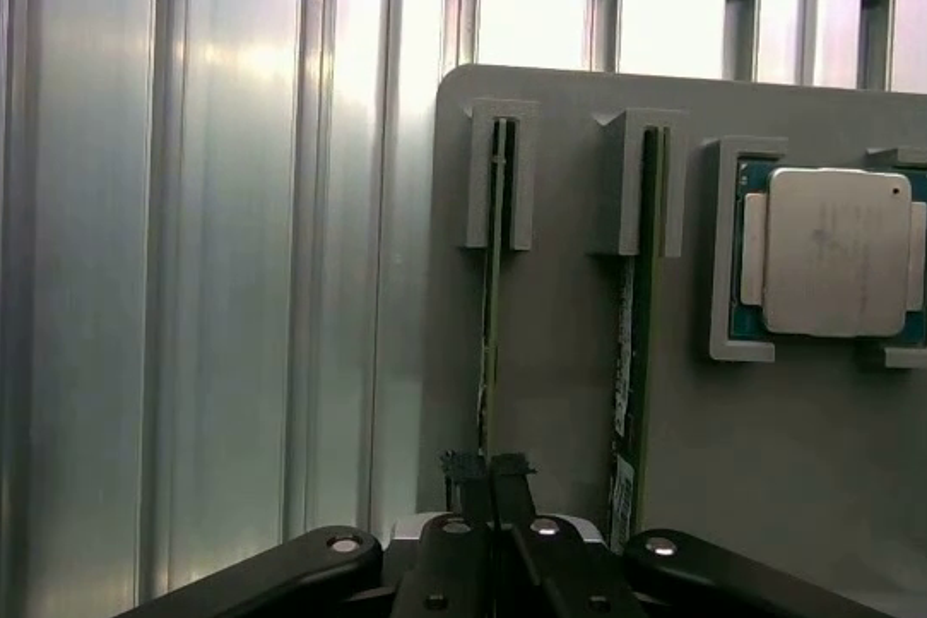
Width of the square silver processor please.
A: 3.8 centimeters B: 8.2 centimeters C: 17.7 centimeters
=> A
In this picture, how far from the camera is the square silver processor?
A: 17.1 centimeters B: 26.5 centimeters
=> A
